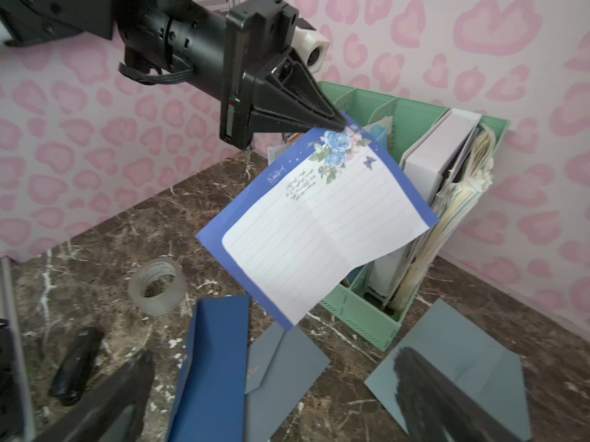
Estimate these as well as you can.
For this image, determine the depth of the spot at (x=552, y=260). 465 mm.
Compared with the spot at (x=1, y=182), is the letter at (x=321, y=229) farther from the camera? No.
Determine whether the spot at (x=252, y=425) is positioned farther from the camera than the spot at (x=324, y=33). No.
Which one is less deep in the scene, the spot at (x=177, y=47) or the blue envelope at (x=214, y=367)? The spot at (x=177, y=47).
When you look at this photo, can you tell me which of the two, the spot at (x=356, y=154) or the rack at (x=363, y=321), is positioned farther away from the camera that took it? The rack at (x=363, y=321).
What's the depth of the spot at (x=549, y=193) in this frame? 428 mm.
